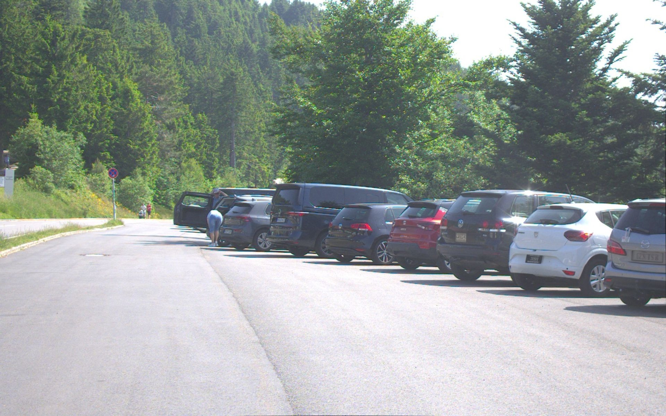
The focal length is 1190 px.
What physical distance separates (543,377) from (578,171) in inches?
945

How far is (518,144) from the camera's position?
3341cm

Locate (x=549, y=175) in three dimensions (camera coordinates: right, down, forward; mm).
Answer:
(6195, -806, 33629)

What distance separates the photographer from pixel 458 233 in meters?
21.4

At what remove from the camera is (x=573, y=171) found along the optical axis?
32.1 meters

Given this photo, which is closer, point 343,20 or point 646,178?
point 646,178

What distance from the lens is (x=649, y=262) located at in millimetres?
16055

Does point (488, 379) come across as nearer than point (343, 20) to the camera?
Yes

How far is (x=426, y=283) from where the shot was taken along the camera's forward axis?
2042 cm

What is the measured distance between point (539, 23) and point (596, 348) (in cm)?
3016

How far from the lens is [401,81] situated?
39.2 meters

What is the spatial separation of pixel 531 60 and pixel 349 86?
890 cm

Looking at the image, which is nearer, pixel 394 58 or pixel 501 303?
pixel 501 303

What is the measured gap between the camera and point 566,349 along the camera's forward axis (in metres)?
11.8

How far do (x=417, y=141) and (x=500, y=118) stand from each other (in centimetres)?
394

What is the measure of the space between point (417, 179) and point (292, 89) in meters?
14.4

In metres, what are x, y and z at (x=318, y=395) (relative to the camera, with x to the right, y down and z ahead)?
(-0.09, 1.41, 8.79)

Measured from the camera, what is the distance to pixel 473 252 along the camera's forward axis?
823 inches

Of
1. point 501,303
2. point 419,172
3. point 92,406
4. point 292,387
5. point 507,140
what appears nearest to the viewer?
point 92,406

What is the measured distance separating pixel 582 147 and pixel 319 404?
23899mm

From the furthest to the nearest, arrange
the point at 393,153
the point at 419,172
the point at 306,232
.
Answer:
the point at 419,172 > the point at 393,153 > the point at 306,232

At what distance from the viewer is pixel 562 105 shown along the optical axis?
33.7 metres

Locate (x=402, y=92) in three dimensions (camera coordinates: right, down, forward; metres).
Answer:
(2.40, -3.72, 39.82)
